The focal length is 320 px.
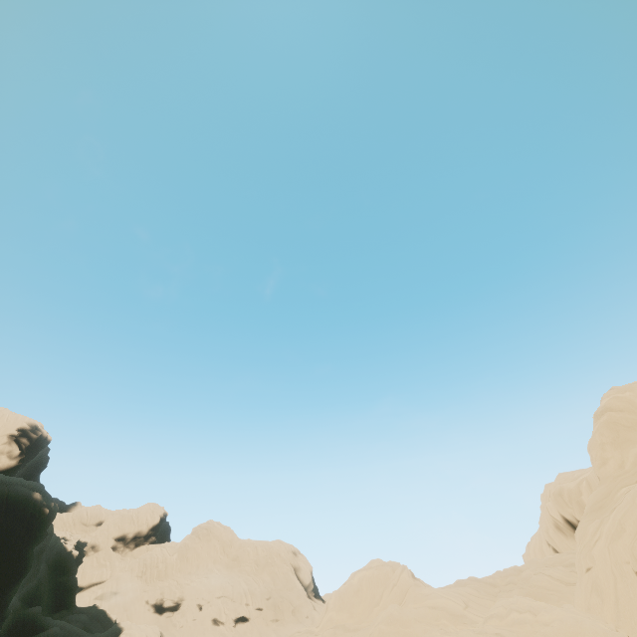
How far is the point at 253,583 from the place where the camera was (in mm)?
68250

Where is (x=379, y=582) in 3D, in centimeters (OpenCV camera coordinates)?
(456, 1968, 2372)

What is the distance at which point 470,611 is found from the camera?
1777cm

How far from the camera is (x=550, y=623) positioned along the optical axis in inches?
472

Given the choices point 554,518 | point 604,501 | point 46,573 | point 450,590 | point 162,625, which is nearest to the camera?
point 604,501

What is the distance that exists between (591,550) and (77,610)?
64.3 metres

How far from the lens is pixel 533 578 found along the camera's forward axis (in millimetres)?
20734

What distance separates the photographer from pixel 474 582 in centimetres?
2317

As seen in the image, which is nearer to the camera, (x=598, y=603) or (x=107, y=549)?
(x=598, y=603)

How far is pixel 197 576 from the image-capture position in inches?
2894

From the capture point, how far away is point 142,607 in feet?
217

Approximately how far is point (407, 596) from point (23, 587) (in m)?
43.1

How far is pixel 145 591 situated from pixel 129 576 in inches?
243

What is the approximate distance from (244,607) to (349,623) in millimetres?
57837

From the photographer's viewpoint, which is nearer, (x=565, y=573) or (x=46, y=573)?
(x=565, y=573)

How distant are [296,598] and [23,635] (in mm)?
47487

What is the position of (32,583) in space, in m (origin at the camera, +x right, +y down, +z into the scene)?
(-36.72, 34.04, 40.88)

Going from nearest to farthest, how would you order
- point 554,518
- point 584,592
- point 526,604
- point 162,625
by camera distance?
point 526,604 → point 584,592 → point 554,518 → point 162,625

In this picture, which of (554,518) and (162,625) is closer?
(554,518)

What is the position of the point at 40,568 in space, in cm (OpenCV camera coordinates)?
(-3417, 3075, 3912)

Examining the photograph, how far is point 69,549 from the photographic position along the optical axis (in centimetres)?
5084

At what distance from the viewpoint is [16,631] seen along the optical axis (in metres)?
34.7

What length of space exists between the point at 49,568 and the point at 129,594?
3283 centimetres
